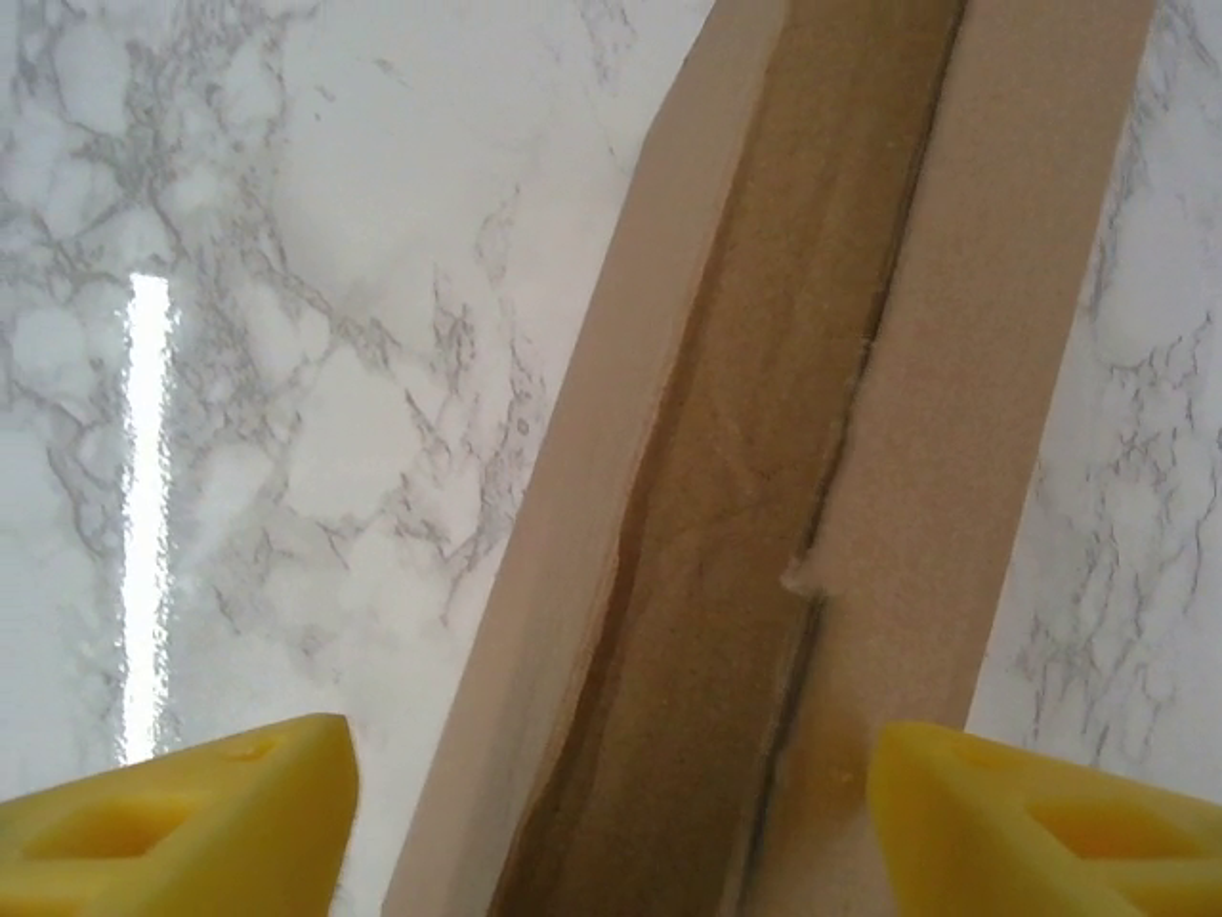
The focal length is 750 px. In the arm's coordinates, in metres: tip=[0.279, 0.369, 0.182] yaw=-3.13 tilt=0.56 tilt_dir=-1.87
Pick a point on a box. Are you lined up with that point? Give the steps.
Box: at (764, 478)
Where the gripper would land: (610, 748)
Error right in the image ≈ 0.020 m
Error up in the image ≈ 0.035 m
Image right, in the arm's axes = (cos(yaw), sin(yaw)) = (cos(-3.13), sin(-3.13)) = (-1.000, -0.012)
Image up, in the arm's axes = (-sin(yaw), cos(yaw)) = (0.012, -1.000)
Move = error right × image right + error up × image up = 0.020 × (-1.000, -0.012) + 0.035 × (0.012, -1.000) = (-0.020, -0.035) m
Goal = tip + move = (0.279, 0.369) + (-0.020, -0.035) = (0.259, 0.334) m
Length of the move = √((-0.020)² + (-0.035)²) = 0.040 m
Lined up (within 0.02 m)? 0.040 ≥ 0.02, so no
